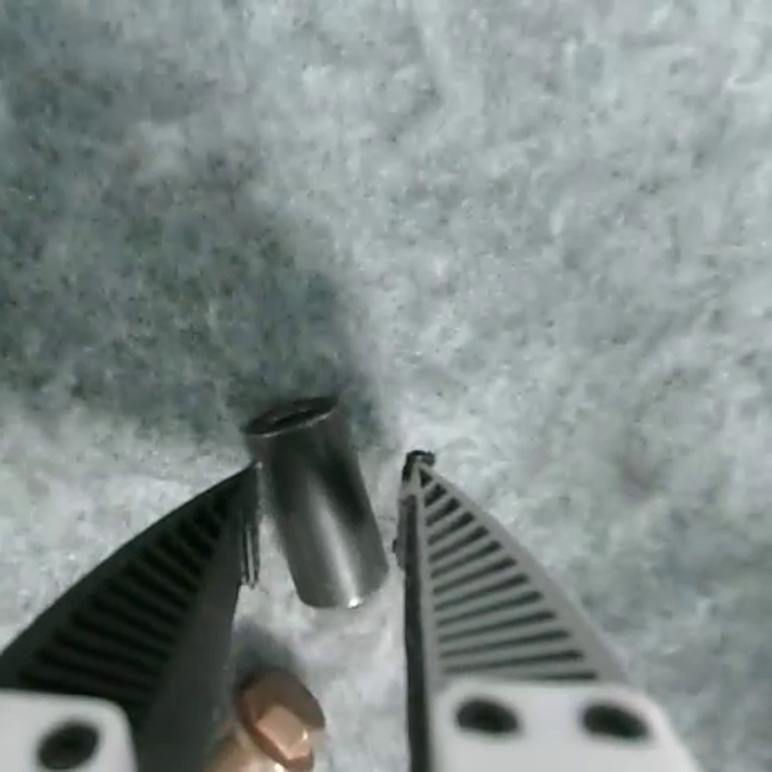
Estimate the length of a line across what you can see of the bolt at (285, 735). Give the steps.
Actual span ≈ 1.6 cm
Edges: (232, 716), (317, 747)
Span in the image = √((317 − 232)² + (747 − 716)²) = 90 px
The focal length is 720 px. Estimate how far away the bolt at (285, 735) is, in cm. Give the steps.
Distance = focal length × actual span ÷ span in the image = 720 × 1.6 ÷ 90 = 12.8 cm
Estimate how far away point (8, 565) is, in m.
0.132
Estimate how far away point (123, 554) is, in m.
0.104
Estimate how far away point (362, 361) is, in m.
0.135
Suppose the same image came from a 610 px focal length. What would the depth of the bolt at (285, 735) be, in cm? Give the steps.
Distance = focal length × actual span ÷ span in the image = 610 × 1.6 ÷ 90 = 10.8 cm
